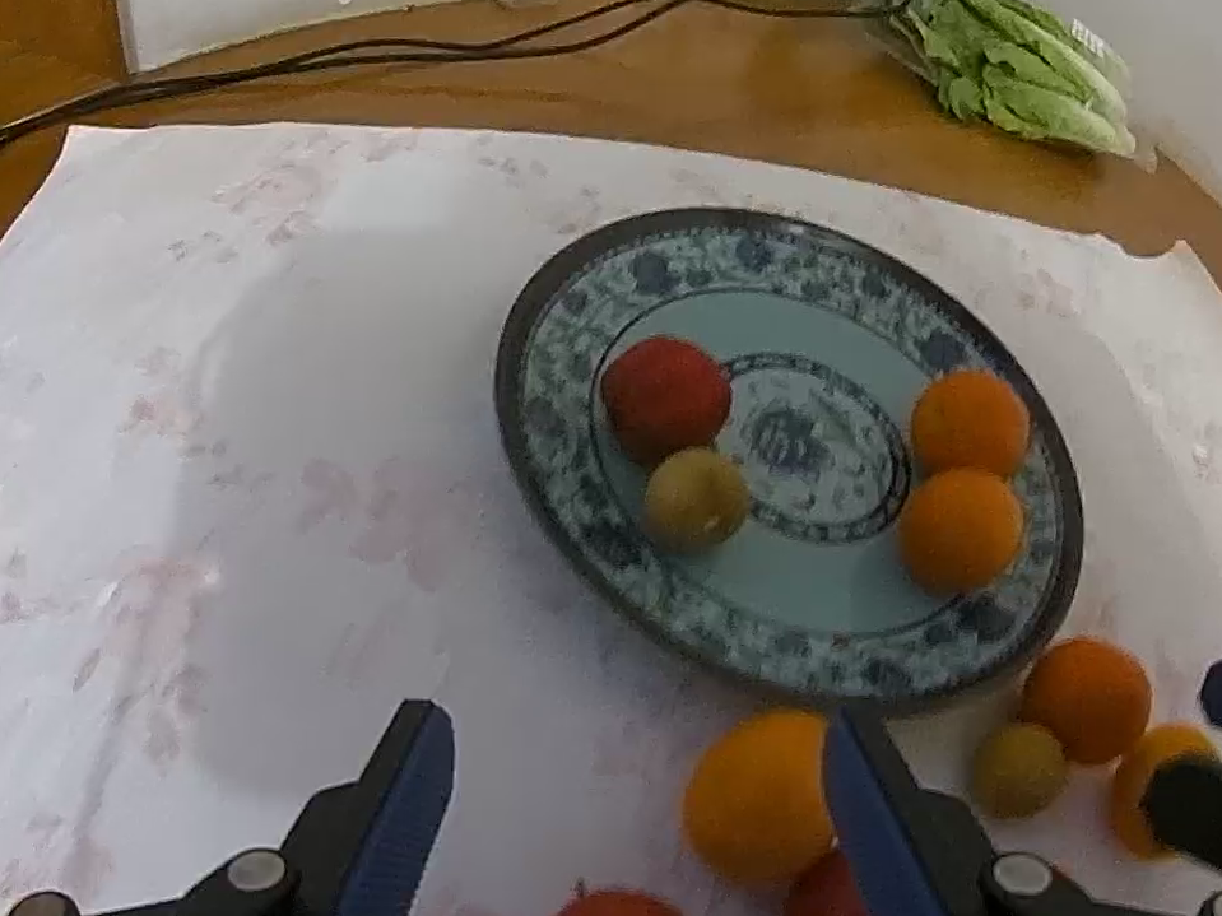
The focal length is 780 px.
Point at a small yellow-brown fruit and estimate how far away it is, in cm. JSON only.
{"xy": [697, 501], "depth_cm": 17.6}
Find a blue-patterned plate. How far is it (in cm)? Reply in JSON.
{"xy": [831, 334], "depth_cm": 24.8}
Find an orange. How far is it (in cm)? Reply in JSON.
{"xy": [958, 524], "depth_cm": 18.2}
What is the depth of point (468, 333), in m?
0.225
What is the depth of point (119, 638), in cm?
15.2
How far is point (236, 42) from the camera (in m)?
0.331
